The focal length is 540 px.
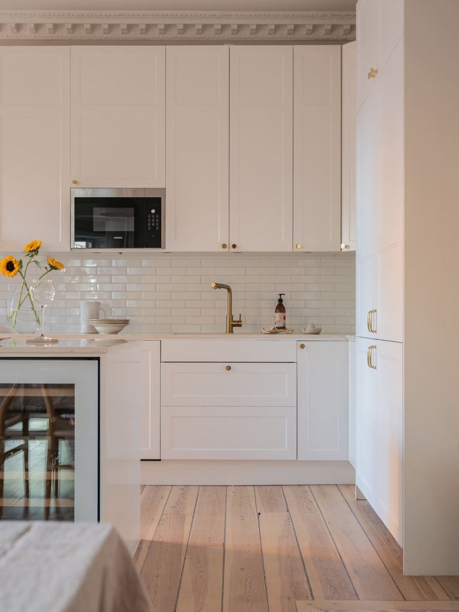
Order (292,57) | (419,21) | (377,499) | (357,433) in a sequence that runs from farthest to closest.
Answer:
(292,57)
(357,433)
(377,499)
(419,21)

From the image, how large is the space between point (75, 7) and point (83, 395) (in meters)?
3.08

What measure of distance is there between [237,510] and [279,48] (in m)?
2.84

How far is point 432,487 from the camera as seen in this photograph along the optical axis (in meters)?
2.05

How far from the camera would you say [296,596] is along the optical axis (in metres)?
1.94

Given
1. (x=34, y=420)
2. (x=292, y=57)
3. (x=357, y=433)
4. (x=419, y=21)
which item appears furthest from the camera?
(x=292, y=57)

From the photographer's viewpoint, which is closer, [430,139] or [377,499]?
[430,139]

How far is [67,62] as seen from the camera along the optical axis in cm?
354

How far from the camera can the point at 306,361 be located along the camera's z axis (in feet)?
10.9

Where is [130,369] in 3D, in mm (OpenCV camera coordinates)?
(-401, 255, 2191)

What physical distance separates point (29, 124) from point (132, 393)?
2.24 m

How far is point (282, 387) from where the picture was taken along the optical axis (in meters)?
3.33

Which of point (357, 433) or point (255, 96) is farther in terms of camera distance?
point (255, 96)

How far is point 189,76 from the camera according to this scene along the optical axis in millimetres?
3533

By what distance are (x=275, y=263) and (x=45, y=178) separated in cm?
167

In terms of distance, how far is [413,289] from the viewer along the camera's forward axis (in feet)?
6.81

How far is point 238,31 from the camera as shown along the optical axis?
379 cm

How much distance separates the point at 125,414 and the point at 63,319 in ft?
6.74

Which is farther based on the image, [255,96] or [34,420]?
[255,96]

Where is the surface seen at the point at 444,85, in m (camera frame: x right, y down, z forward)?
(0.82, -0.84, 2.07)

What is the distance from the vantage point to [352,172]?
11.4 ft

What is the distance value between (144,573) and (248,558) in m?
0.44

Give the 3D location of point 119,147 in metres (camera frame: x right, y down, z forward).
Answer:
(-0.72, -1.03, 3.54)
